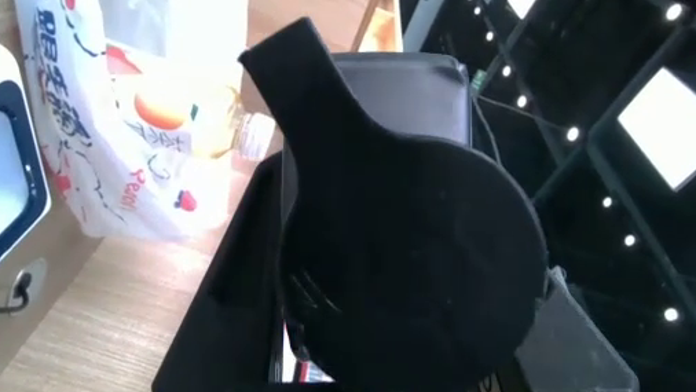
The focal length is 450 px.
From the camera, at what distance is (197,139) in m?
0.346

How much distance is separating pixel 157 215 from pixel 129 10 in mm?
191

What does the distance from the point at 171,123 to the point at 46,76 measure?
8.7 cm

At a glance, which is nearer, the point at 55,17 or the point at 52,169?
the point at 55,17

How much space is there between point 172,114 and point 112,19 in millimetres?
141

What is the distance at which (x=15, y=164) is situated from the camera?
22.2 centimetres

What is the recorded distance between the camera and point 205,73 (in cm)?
35.7

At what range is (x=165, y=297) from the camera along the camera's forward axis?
549 millimetres

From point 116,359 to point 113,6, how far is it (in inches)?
14.18

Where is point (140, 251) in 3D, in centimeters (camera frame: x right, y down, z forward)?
(-27.6, 7.4, 58.2)

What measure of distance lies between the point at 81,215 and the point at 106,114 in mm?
155

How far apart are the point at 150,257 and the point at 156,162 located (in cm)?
27.3

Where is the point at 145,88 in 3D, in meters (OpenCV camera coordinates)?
(-0.154, -0.082, 0.329)

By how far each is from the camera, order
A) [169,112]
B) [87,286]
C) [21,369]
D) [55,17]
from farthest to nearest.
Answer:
[87,286]
[21,369]
[169,112]
[55,17]

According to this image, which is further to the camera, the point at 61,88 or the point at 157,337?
the point at 157,337

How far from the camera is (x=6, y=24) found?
0.263 metres

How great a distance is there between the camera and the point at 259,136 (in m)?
0.362

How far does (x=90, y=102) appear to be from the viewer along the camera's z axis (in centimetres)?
28.0

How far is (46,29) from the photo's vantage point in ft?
0.844

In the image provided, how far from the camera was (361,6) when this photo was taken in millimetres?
796

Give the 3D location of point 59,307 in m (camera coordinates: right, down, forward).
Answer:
(-0.322, 0.125, 0.479)

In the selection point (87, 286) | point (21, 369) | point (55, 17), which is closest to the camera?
point (55, 17)

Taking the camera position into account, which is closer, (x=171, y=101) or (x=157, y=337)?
(x=171, y=101)
